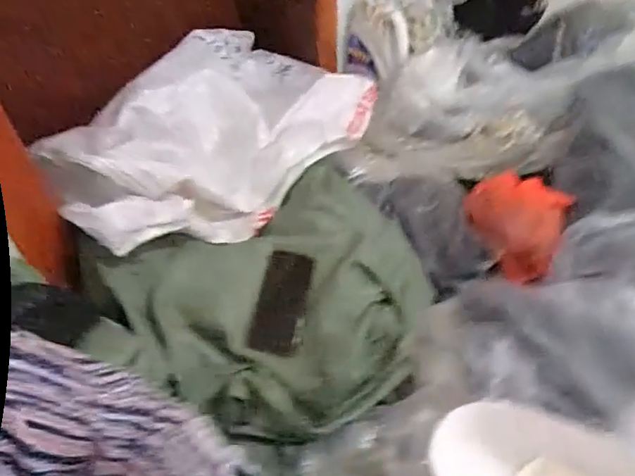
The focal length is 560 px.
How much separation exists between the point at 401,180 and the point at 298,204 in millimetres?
244

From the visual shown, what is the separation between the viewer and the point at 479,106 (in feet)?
4.249

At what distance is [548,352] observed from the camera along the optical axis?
75.6 cm

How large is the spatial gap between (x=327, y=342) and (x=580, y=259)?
466 millimetres

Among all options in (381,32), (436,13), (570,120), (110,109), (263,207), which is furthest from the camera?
(436,13)

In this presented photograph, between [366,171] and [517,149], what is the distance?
377mm

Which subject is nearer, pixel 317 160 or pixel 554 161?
pixel 317 160

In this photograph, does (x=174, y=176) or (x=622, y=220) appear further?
(x=622, y=220)

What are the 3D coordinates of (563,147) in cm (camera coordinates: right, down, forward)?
(53.7, -19.7, 122.2)

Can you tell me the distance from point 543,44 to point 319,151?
881 millimetres

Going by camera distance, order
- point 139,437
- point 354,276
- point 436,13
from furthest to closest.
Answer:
point 436,13
point 354,276
point 139,437

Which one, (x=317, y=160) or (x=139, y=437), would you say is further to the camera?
(x=317, y=160)

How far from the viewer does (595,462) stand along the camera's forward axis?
0.469 meters

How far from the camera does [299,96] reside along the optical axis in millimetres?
1124

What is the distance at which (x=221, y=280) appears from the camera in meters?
0.888

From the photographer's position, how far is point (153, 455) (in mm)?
364

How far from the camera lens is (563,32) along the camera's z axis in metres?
1.508

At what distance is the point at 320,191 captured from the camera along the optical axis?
40.47 inches

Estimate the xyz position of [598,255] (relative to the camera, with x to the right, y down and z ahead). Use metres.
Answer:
(0.478, 0.029, 0.954)

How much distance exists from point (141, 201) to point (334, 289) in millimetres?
317

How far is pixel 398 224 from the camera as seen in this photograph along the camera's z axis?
1.049m

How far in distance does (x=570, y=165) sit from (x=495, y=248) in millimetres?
348

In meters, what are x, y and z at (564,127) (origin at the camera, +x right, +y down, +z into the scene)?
(0.546, -0.245, 1.236)
